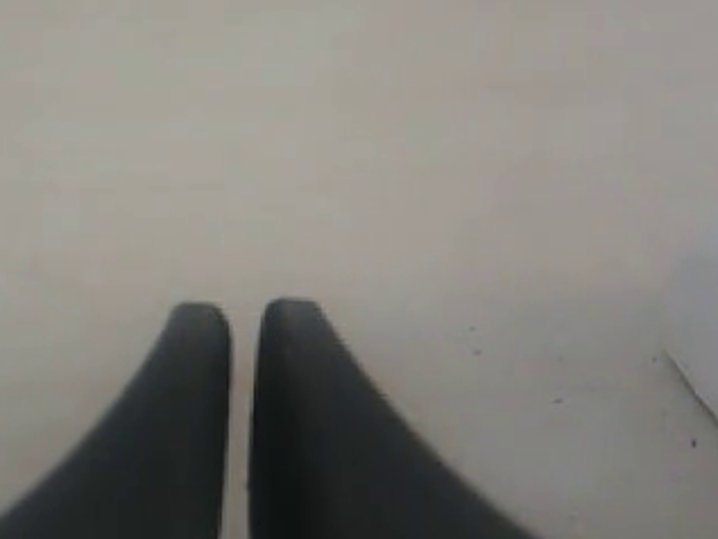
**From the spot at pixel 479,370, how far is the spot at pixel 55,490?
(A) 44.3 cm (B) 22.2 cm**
(B)

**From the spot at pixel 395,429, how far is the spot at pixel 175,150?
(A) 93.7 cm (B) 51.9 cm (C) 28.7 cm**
(C)

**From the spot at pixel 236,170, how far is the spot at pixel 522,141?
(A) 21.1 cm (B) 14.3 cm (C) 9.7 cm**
(C)

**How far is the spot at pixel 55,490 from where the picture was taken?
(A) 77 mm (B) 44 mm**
(A)

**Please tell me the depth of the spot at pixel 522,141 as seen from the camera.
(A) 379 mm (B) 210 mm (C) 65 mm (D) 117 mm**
(A)

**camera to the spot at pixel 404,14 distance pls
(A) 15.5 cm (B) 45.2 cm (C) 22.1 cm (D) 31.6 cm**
(B)

